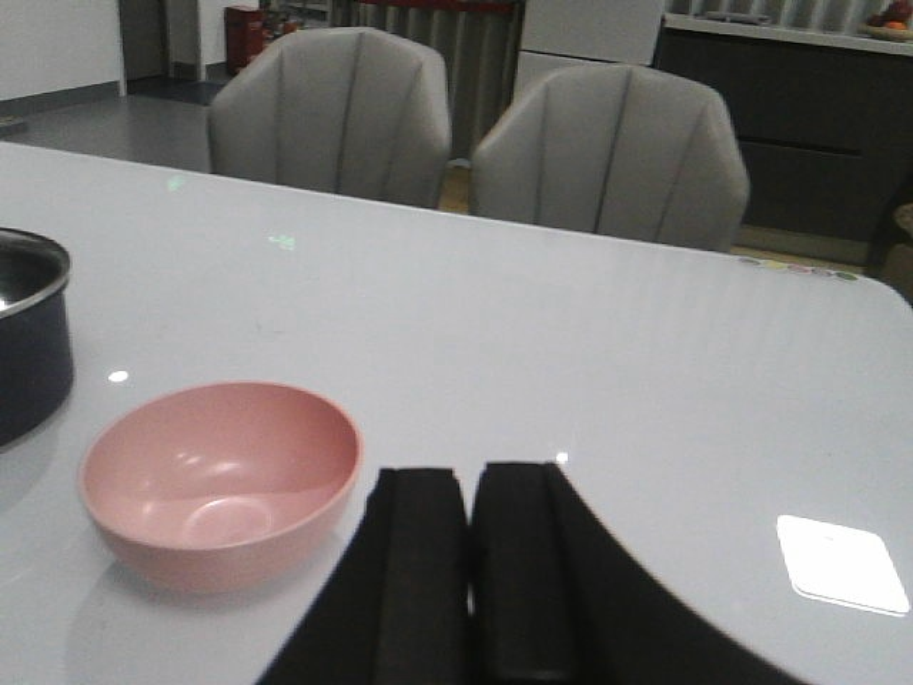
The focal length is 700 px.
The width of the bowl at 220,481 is 14 cm.
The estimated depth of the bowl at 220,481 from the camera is 40 cm.
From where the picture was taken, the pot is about 43 cm away.
